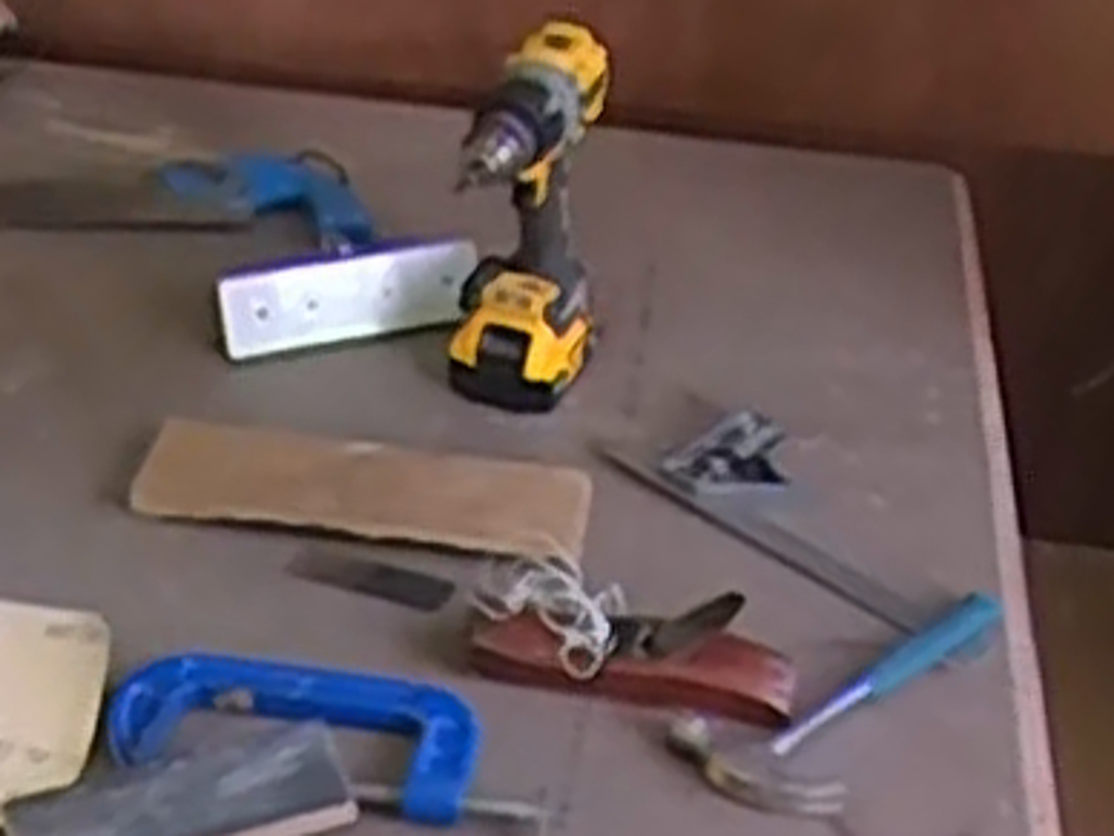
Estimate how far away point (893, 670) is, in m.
1.063
